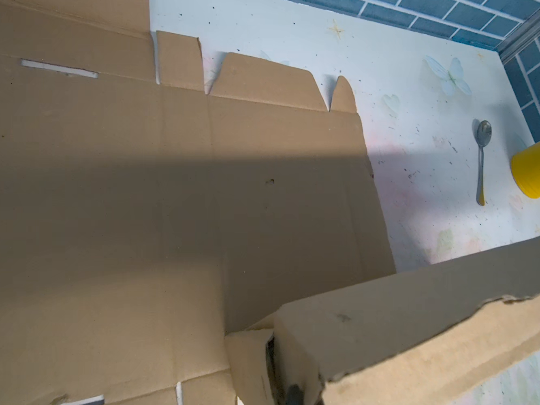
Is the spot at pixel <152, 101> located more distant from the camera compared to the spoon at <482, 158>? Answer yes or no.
No
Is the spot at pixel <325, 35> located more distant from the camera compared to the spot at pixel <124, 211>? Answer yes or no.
Yes
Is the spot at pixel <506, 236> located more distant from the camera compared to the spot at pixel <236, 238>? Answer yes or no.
Yes
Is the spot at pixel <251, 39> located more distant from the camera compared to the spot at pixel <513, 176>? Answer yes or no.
No
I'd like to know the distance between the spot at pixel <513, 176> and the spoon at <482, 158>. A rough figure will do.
Approx. 89 millimeters
